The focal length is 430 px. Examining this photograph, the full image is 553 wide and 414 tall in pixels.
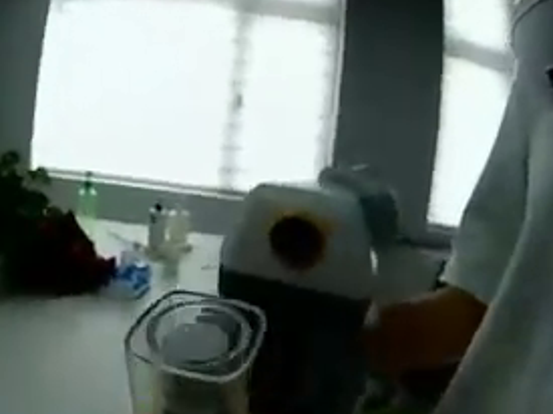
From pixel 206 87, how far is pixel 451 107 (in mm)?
1518

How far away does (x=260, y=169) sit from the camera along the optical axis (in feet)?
8.173

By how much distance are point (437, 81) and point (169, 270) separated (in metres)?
2.033

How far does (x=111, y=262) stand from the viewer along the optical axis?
1063 mm

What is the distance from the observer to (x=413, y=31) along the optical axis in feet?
7.902

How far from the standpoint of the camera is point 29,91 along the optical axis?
2.190 metres

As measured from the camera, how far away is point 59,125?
2.301m

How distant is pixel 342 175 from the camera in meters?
0.228

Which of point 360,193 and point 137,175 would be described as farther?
point 137,175

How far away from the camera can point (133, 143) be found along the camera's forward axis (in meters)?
2.385

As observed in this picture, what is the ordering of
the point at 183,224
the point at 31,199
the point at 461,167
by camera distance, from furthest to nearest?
the point at 461,167, the point at 183,224, the point at 31,199

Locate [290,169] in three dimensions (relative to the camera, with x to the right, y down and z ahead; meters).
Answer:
(0.085, -0.218, 2.507)

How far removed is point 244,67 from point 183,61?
13.89 inches

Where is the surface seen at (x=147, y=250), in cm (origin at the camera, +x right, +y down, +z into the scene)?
(-44.6, 15.0, 142.9)

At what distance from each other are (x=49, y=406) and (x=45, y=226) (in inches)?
21.38

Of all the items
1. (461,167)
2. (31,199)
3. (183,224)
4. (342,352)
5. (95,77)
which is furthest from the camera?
(461,167)

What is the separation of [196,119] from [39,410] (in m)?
2.080

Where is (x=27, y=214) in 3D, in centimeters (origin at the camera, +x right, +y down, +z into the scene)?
(-56.7, 1.0, 85.7)

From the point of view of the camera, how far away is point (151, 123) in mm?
2380

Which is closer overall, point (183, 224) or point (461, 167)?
point (183, 224)

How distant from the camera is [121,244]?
1.569m

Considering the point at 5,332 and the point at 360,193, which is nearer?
the point at 360,193

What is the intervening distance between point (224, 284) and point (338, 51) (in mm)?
2459
